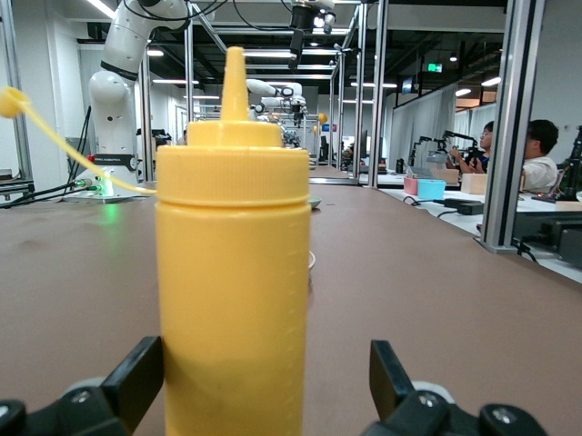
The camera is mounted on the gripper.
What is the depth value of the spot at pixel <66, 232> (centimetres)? 68.4 cm.
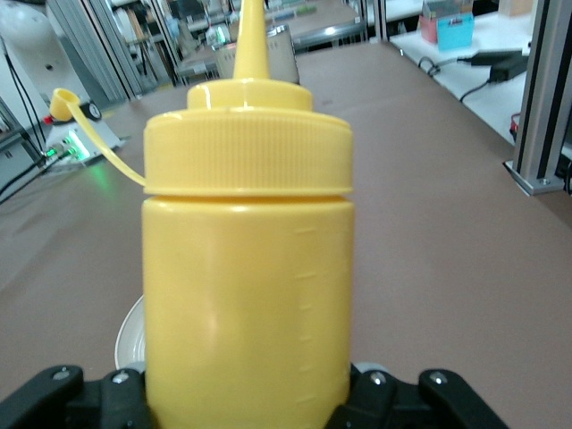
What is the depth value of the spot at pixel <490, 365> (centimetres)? 29.5 cm.
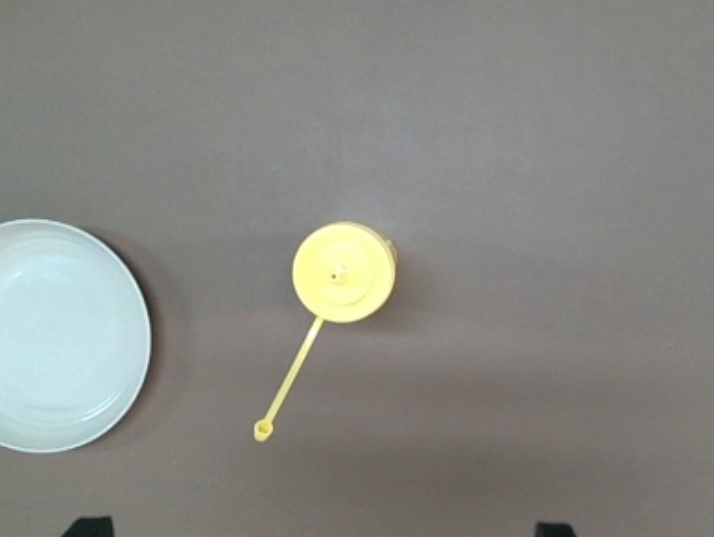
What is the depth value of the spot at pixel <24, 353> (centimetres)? 62.3 cm.
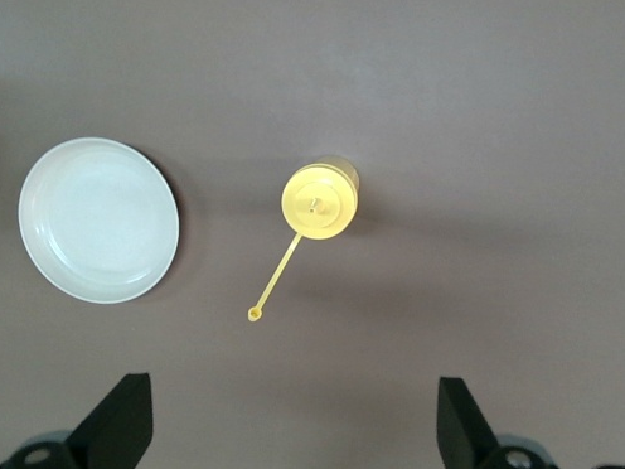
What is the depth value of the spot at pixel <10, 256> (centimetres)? 63.1 cm.
